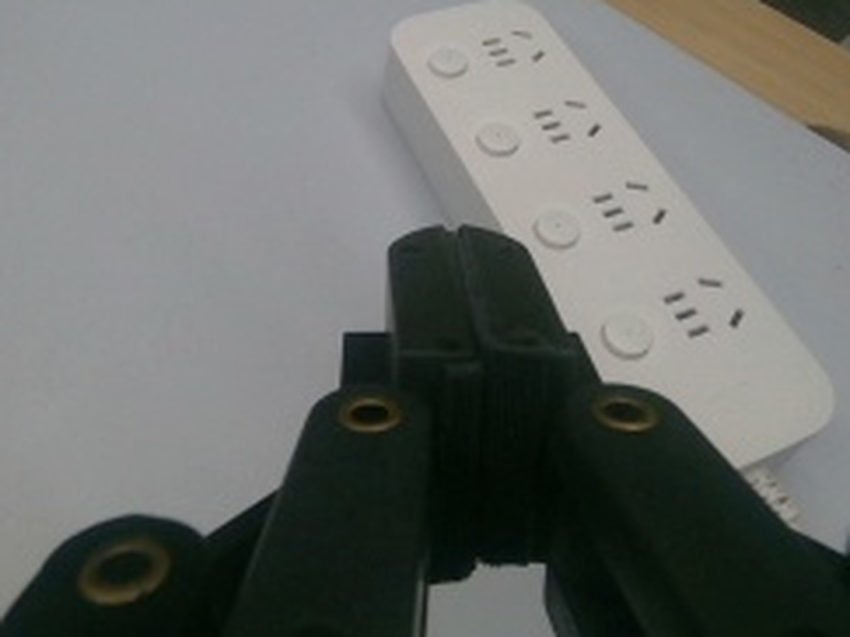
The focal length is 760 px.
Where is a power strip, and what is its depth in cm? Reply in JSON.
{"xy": [543, 169], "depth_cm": 26.1}
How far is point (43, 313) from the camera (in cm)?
25.2
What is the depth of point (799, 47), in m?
0.393
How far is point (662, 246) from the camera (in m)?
0.244
